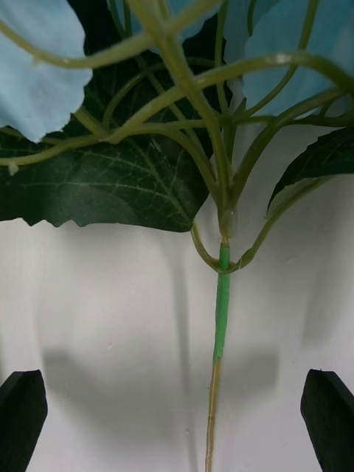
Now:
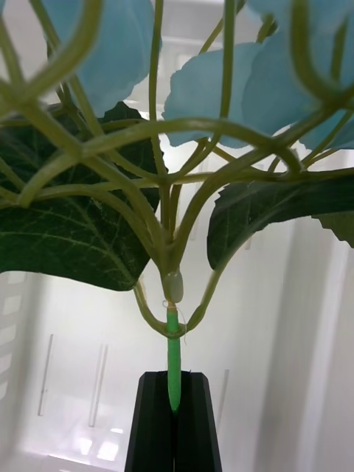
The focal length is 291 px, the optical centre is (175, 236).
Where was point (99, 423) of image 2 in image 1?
out of view
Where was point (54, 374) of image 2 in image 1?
out of view
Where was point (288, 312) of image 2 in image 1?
out of view
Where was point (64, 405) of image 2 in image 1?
out of view
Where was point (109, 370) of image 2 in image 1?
out of view
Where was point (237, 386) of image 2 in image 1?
out of view
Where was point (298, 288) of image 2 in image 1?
out of view
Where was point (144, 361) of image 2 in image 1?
out of view
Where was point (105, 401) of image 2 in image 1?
out of view
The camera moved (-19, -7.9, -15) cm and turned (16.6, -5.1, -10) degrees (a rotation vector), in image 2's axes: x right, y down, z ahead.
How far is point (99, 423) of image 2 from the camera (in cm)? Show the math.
In image 1: out of view, so can't triangulate
Estimated depth: about 25.7 cm
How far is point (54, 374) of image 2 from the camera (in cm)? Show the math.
In image 1: out of view, so can't triangulate
Estimated depth: about 26.1 cm
